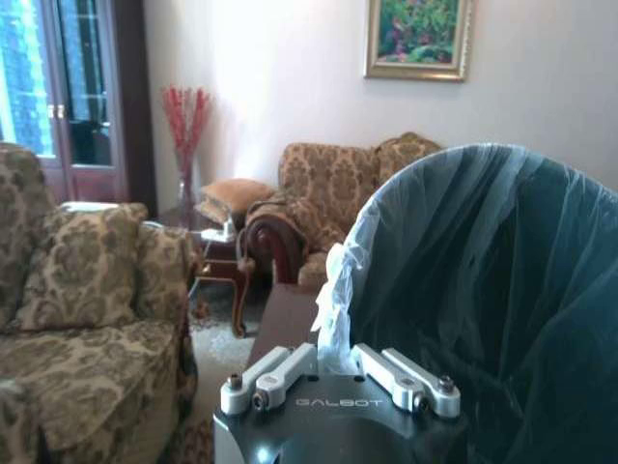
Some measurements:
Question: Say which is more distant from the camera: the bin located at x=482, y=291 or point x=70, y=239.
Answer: point x=70, y=239

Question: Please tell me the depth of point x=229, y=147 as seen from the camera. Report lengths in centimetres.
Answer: 266.2 cm

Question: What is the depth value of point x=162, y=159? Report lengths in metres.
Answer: 2.701 m

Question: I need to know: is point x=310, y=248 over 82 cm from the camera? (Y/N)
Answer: Y

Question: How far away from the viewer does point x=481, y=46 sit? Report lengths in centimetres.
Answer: 246.2 cm

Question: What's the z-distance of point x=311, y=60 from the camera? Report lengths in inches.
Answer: 99.5 in

